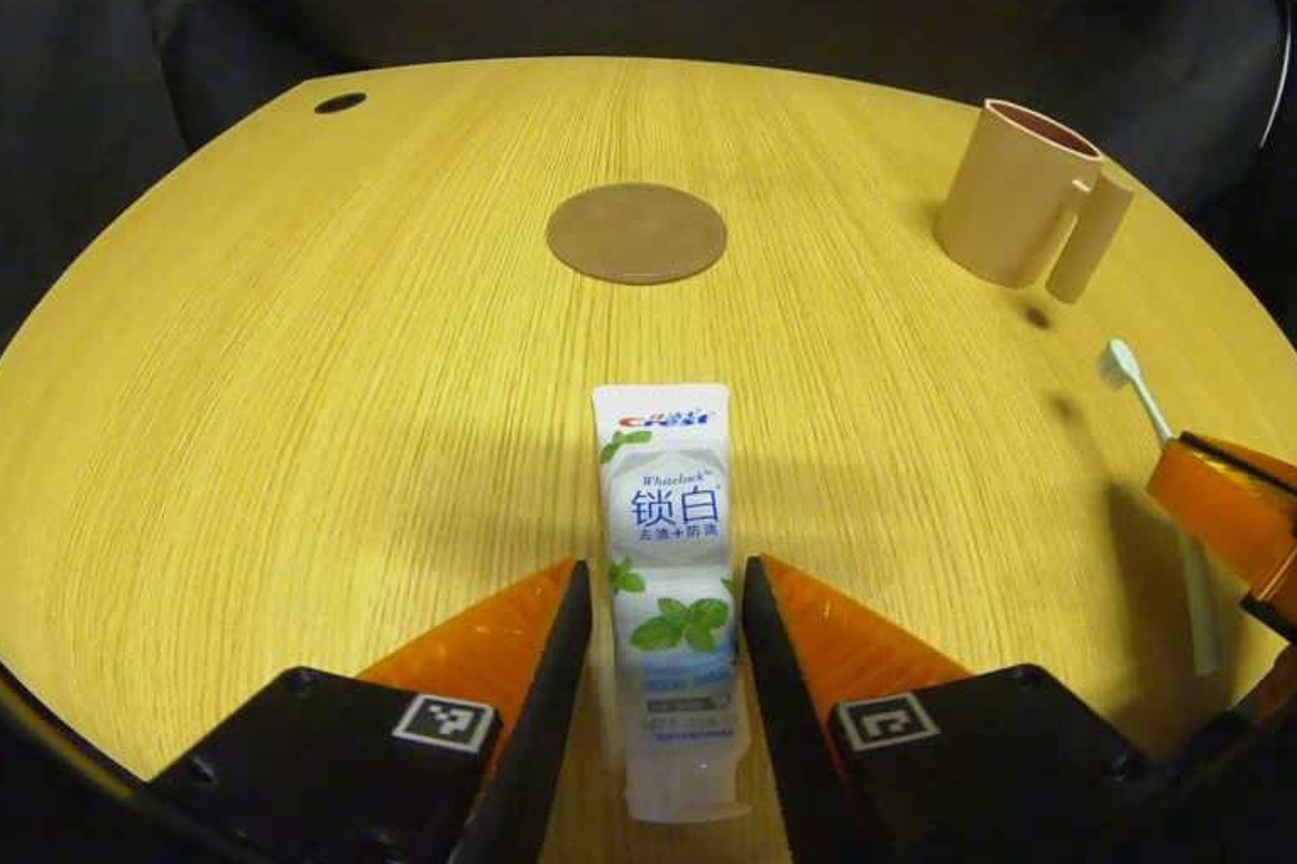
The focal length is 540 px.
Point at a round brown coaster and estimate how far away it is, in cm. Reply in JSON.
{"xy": [636, 234], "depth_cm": 26.0}
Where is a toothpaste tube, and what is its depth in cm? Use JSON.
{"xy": [667, 579], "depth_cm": 12.6}
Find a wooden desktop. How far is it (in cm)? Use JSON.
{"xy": [308, 359], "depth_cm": 18.6}
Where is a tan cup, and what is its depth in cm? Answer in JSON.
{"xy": [1015, 193], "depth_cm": 21.5}
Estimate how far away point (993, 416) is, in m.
0.19
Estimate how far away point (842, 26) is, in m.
0.47
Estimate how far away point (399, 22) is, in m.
0.43
